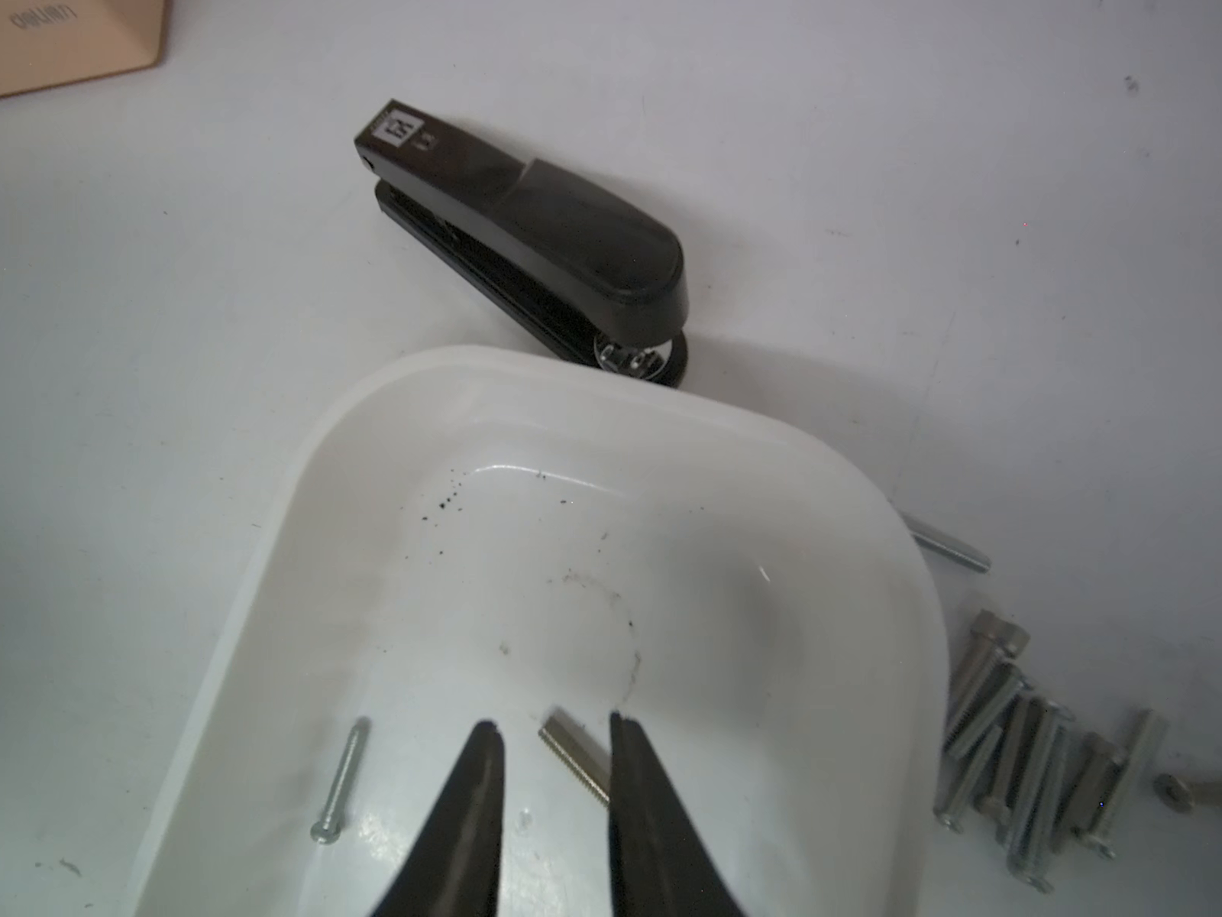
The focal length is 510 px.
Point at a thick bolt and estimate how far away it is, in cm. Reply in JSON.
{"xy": [952, 810], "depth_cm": 15.3}
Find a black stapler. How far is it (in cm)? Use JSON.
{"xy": [560, 250], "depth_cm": 15.2}
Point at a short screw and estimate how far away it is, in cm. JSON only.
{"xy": [325, 829], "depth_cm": 17.1}
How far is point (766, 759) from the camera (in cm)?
16.3
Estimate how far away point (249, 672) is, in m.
0.140
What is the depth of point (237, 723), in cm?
13.9
